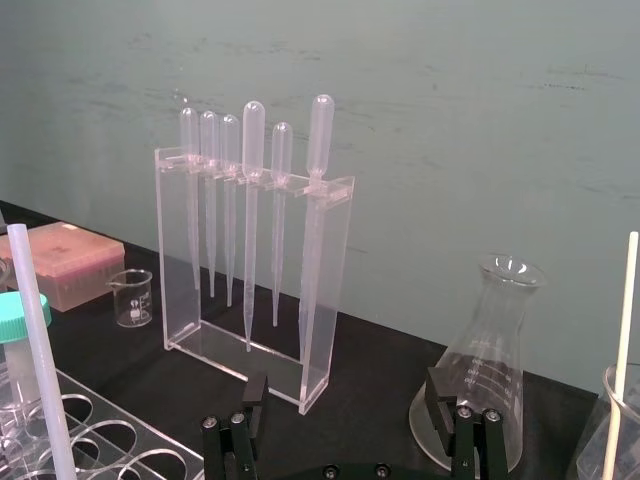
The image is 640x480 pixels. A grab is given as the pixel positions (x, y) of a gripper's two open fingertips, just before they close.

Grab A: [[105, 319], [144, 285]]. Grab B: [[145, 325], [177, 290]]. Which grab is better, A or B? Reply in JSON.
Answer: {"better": "A", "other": "slips"}

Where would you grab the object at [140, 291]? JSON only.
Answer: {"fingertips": [[99, 307], [163, 297]]}

